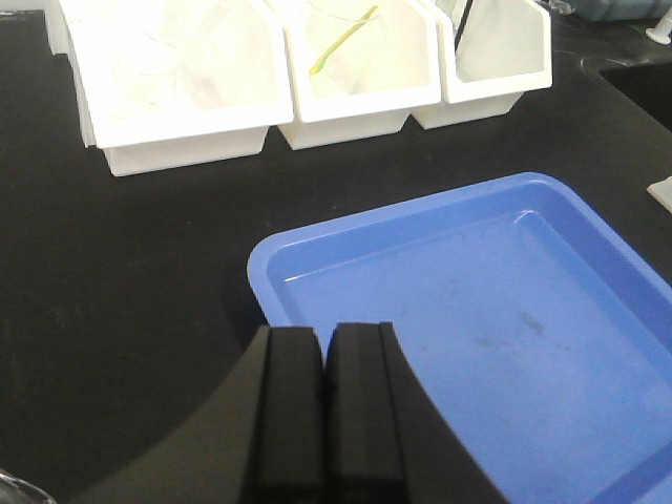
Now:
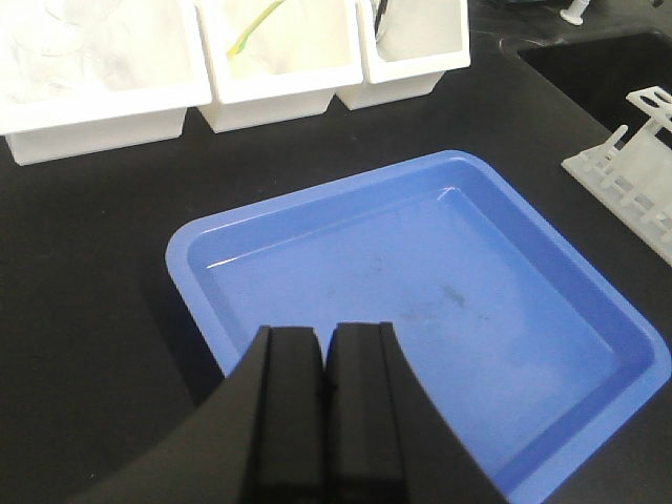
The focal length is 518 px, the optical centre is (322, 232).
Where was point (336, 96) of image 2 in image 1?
[411, 115]
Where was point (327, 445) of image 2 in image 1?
on the gripper
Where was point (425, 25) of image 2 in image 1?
[505, 45]
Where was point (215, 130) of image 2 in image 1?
[293, 147]
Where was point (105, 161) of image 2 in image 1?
[191, 175]
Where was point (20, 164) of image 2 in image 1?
[116, 175]
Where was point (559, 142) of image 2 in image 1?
[645, 166]
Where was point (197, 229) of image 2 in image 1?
[276, 243]
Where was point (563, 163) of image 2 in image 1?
[649, 188]
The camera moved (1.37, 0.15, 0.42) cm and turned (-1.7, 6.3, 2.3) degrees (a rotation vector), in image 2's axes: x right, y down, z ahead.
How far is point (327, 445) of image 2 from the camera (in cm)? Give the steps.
In image 1: it moves with the camera, so can't triangulate
Depth ≈ 7.9 cm
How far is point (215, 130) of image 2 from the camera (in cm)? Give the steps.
In image 1: (293, 147)
Lens distortion: small
With the camera's turn undone = (293, 147) rotated by (1.7, -6.3, -2.3) degrees = (231, 132)
Parallax in x = 231 - 215 = 16 px
Pixels from centre = 231 - 322 = -91 px
Depth = (focal length * move right - pixels from centre * move ahead) / parallax = (518 * 1.37 - (-91) * 0.42) / 16 = (709.66 - (-38.22)) / 16 = 747.88 / 16 = 46.7 cm
